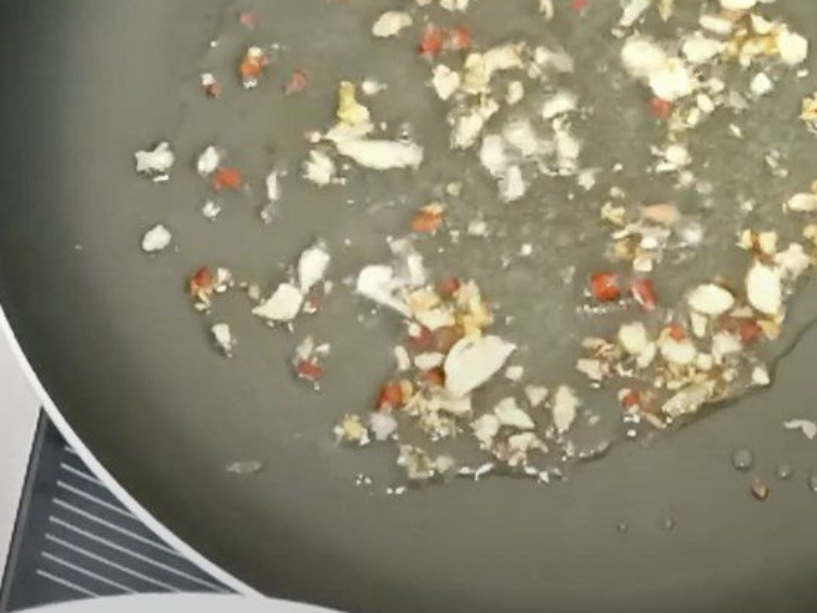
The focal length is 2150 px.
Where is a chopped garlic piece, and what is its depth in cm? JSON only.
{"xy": [380, 152], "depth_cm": 49.6}
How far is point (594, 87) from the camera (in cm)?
50.2
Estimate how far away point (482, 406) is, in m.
0.481
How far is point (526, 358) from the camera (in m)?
0.485
